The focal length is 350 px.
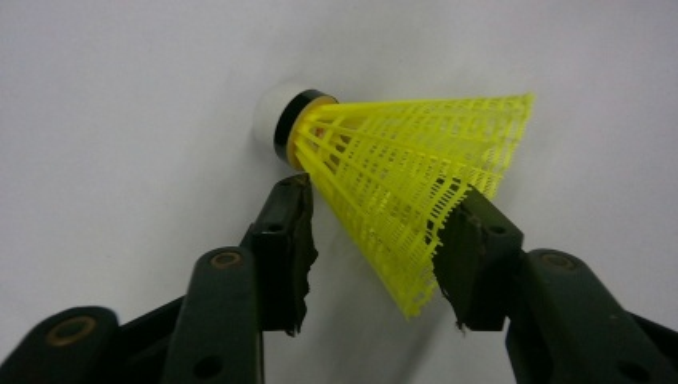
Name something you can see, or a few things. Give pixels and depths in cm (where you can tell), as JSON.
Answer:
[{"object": "desk", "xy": [120, 120], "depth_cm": 14.3}, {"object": "shuttlecock", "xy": [400, 178]}]

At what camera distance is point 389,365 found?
4.83 inches

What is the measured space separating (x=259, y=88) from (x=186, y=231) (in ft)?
0.206

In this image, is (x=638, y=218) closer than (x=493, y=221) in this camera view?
No

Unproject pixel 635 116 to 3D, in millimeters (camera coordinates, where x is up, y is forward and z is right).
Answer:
(24, 111, 97)

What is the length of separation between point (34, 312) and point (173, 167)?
0.089 meters

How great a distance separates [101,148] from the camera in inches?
5.66

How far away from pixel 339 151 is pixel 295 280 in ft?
0.112

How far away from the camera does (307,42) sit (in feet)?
0.427

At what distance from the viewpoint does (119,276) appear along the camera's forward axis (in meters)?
0.141

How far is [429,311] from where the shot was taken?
0.121 m

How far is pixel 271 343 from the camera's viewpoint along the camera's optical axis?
130mm

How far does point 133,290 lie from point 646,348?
0.515ft

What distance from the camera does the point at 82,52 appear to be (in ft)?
0.480

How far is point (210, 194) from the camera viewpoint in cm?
13.5

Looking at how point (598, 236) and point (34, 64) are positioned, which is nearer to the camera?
point (598, 236)

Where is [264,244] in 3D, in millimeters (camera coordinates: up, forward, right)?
(-11, 75, -16)

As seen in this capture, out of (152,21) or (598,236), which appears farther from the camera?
(152,21)
